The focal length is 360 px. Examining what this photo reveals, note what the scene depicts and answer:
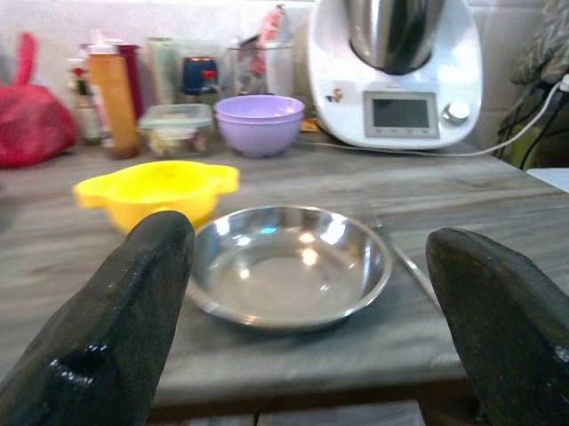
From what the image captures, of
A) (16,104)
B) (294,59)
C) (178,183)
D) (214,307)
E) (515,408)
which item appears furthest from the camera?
(294,59)

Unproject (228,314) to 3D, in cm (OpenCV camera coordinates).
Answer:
(-3.6, 6.4, 22.2)

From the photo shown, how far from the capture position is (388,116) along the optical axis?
58.6cm

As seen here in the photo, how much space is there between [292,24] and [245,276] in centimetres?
62.2

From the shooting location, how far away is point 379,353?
0.762ft

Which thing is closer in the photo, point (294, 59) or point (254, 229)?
point (254, 229)

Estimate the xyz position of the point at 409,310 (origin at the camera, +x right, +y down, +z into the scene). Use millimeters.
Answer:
(90, 74, 267)

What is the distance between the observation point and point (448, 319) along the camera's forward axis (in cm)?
9.2

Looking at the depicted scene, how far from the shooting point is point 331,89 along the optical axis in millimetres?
597

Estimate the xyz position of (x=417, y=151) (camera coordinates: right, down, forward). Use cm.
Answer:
(22.0, -10.2, 61.2)

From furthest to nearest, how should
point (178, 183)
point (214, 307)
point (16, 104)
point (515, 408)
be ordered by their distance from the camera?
point (16, 104)
point (178, 183)
point (214, 307)
point (515, 408)

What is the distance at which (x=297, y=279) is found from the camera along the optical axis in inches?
11.47

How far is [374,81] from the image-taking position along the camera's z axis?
60.4cm

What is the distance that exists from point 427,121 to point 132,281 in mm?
602

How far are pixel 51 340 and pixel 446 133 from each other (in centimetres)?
62.0

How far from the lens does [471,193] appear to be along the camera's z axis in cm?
46.2

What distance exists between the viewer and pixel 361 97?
0.59m

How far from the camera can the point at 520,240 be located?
360mm

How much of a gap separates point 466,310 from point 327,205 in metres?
0.34

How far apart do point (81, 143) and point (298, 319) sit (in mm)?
576

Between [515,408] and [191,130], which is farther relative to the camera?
[191,130]

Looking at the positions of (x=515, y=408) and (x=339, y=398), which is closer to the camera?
(x=515, y=408)

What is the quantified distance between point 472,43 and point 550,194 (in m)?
0.32
